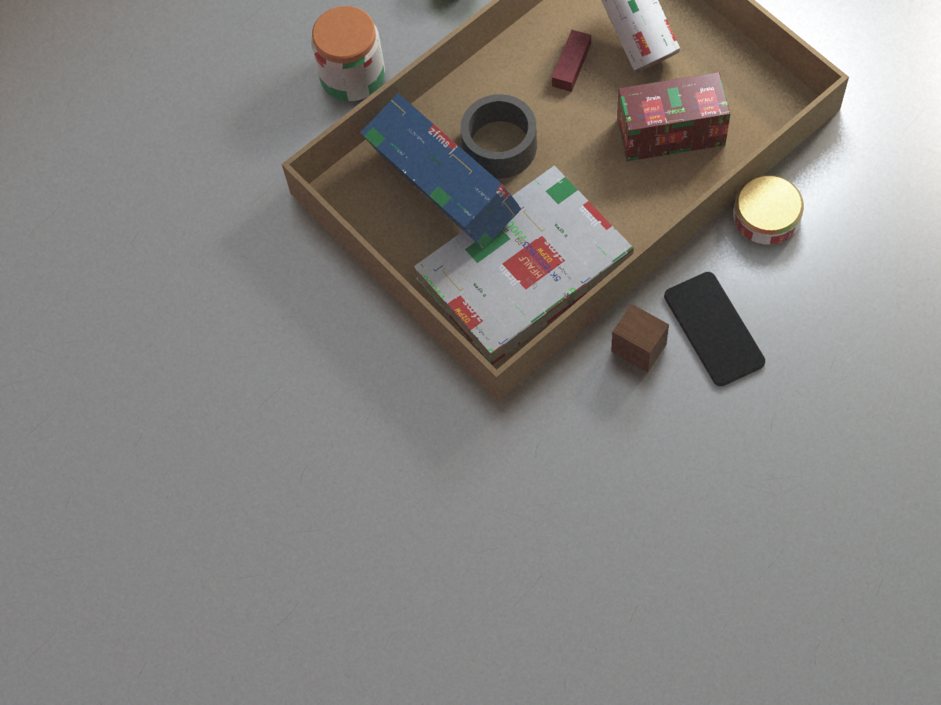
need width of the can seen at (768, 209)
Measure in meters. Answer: 0.08 metres.
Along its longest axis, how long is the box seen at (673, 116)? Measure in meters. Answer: 0.14 metres.
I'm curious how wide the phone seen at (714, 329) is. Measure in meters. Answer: 0.07 metres.
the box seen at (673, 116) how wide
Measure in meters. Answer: 0.09 metres.
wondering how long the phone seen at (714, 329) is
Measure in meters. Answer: 0.14 metres.
